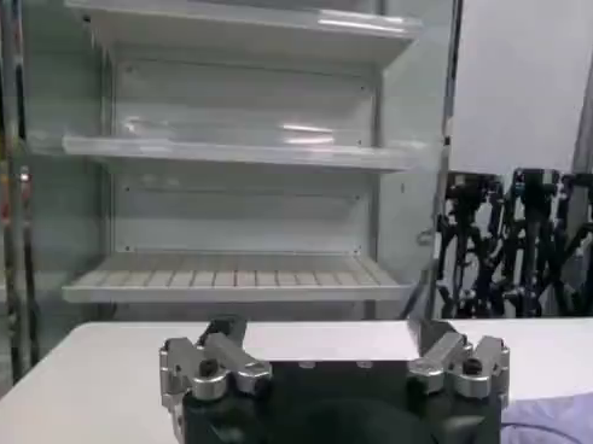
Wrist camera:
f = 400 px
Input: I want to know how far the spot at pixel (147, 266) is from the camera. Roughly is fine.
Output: 121 cm
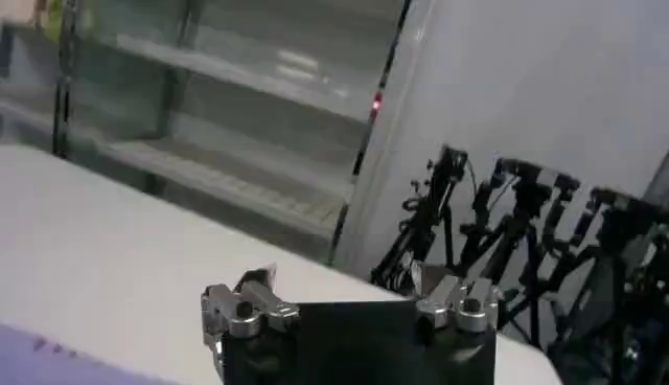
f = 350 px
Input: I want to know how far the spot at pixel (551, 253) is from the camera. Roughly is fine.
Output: 119 cm
